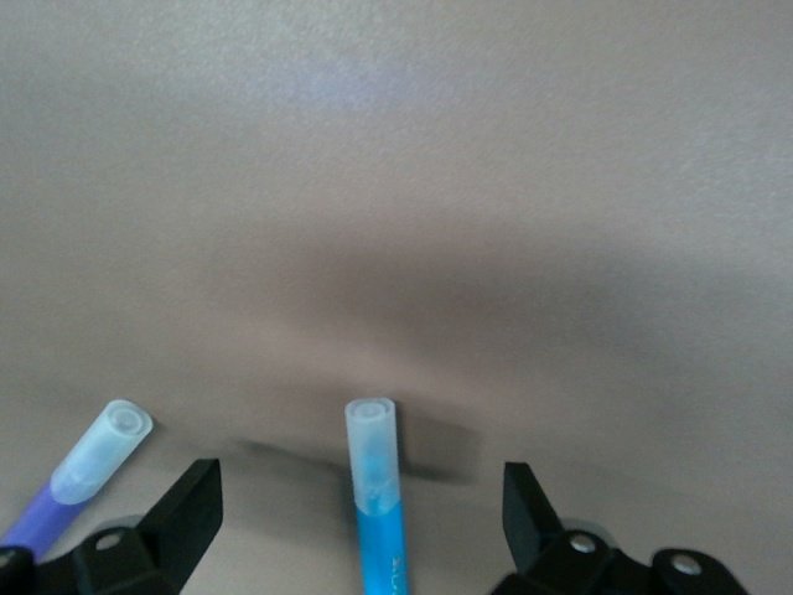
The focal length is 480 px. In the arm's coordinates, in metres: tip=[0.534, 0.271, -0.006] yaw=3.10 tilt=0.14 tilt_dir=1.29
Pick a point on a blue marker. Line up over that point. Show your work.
Blue marker: pixel (374, 490)
Where the gripper would land: (367, 474)
Offset right in the image ~ 0.003 m
Offset up in the image ~ 0.001 m
Image right, in the arm's axes = (cos(yaw), sin(yaw)) = (cos(3.10), sin(3.10)) = (-0.999, 0.042)
Image up, in the arm's axes = (-sin(yaw), cos(yaw)) = (-0.042, -0.999)
Move = offset right * image right + offset up * image up = 0.003 * (-0.999, 0.042) + 0.001 * (-0.042, -0.999) = (-0.003, -0.001) m
Goal = tip + move = (0.534, 0.271) + (-0.003, -0.001) = (0.531, 0.270) m
Distance to move = sqrt((-0.003)**2 + (-0.001)**2) = 0.003 m
Lined up already (within 0.02 m)? 0.003 < 0.02, so yes
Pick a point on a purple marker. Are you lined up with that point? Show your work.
Purple marker: pixel (78, 481)
Where the gripper would land: (367, 474)
Offset right in the image ~ -0.092 m
Offset up in the image ~ 0.004 m
Image right, in the arm's axes = (cos(yaw), sin(yaw)) = (cos(3.10), sin(3.10)) = (-0.999, 0.042)
Image up, in the arm's axes = (-sin(yaw), cos(yaw)) = (-0.042, -0.999)
Move = offset right * image right + offset up * image up = -0.092 * (-0.999, 0.042) + 0.004 * (-0.042, -0.999) = (0.092, -0.008) m
Goal = tip + move = (0.534, 0.271) + (0.092, -0.008) = (0.626, 0.263) m
Distance to move = sqrt(0.092**2 + (-0.008)**2) = 0.092 m
Lined up (within 0.02 m)? 0.092 >= 0.02, so no
